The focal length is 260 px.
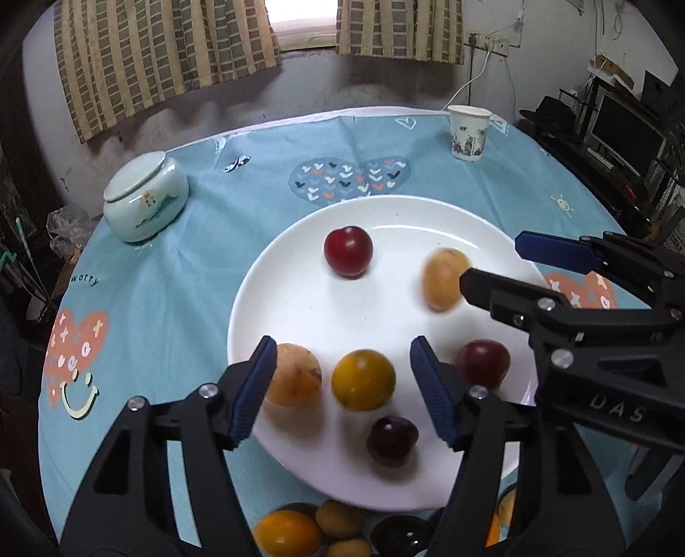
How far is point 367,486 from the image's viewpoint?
11.3 centimetres

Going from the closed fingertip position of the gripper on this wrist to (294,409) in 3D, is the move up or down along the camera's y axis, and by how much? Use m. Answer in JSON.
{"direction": "down", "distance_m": 0.057}

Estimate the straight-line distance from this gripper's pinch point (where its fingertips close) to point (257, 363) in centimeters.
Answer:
4.9

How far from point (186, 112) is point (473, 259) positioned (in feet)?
3.470

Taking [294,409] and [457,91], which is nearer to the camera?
[294,409]

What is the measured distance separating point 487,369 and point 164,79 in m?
1.038

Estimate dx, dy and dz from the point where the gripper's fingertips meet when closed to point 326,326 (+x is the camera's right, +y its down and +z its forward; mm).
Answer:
(-12, 7, 69)

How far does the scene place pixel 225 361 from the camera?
182 millimetres

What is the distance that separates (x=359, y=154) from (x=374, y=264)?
213mm

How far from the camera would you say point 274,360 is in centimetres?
11.4

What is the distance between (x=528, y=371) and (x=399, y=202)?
19.2cm

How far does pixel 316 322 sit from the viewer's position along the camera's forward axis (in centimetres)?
20.1

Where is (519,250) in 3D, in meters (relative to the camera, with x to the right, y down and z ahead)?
(0.112, -0.013, 0.139)

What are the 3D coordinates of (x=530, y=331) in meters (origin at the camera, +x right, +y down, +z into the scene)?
(0.067, 0.021, 0.074)

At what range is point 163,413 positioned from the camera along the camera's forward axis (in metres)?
0.064

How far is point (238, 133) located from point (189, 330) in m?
0.422

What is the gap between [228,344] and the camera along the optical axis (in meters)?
0.161

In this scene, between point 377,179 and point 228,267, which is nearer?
point 228,267

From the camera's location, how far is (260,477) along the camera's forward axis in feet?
0.428

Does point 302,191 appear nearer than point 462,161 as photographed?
Yes

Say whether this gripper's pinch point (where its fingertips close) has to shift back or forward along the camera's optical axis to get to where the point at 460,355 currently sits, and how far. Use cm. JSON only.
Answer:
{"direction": "forward", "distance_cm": 2.2}

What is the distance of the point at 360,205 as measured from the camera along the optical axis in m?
0.244

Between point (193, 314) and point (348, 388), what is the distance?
15.7 cm

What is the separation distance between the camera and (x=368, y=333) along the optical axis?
0.195 metres

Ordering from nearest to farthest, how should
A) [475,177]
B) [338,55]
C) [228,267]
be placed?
1. [228,267]
2. [475,177]
3. [338,55]

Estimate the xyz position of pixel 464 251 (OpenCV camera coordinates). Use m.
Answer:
(0.116, -0.019, 0.231)

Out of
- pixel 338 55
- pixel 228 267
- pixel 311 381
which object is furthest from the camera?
pixel 338 55
